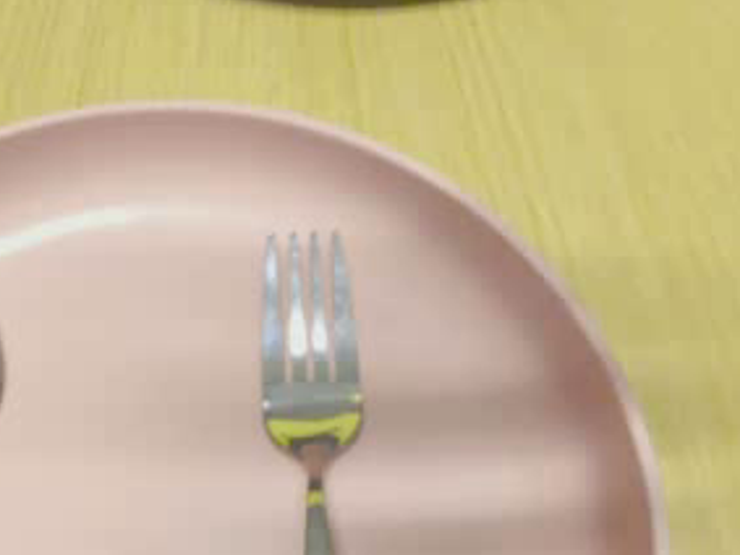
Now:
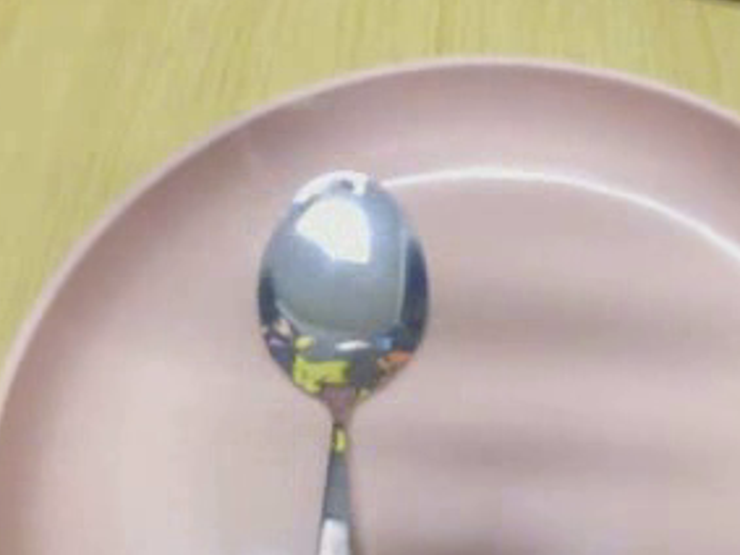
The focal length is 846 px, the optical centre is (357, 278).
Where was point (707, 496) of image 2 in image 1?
[329, 509]
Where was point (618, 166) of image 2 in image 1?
[214, 193]
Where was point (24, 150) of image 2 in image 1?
out of view
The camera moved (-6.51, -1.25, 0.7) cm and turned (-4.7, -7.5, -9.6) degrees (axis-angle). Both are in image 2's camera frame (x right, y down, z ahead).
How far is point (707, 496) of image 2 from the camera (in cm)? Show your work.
Same point in image 1: (329, 509)
Lens distortion: too large to triangulate
Estimated depth ≈ 16.1 cm
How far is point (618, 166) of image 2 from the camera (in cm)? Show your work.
Same point in image 1: (214, 193)
Lens distortion: too large to triangulate
Estimated depth ≈ 19.4 cm
